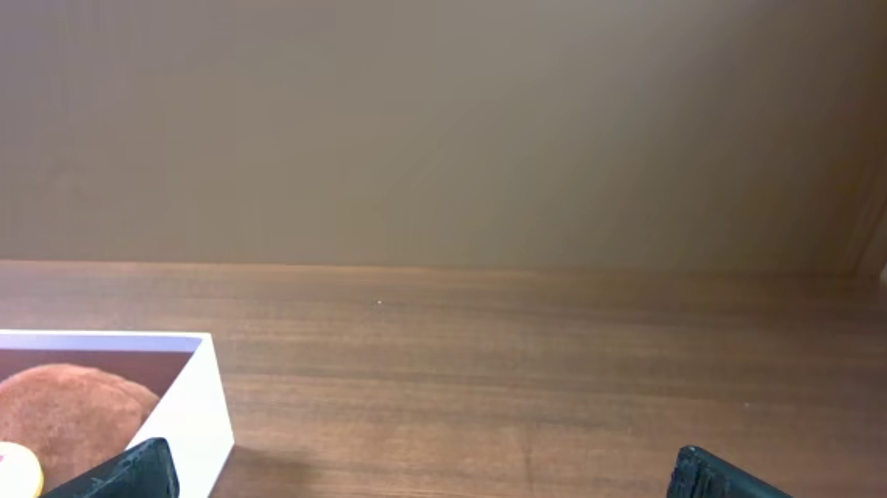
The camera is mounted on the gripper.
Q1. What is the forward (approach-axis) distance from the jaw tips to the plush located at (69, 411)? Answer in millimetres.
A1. roughly 140 mm

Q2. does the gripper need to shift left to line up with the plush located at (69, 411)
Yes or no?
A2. yes

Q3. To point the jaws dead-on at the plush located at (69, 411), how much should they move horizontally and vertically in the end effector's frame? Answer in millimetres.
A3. 193 mm to the left, 103 mm down

